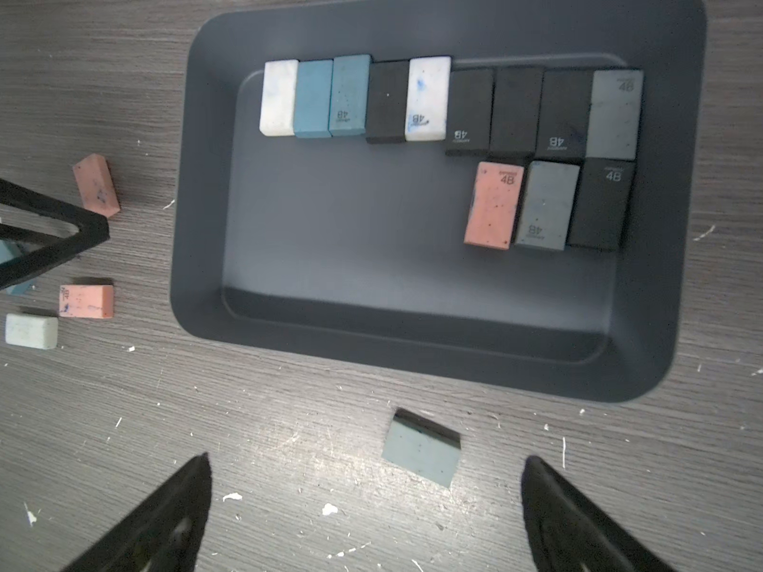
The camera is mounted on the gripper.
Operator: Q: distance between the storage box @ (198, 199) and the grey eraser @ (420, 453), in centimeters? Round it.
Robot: about 21 centimeters
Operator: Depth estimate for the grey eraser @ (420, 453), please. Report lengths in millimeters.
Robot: about 199 millimeters
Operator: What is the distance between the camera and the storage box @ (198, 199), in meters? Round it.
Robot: about 0.21 meters
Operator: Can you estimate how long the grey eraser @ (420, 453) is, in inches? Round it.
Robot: about 2 inches
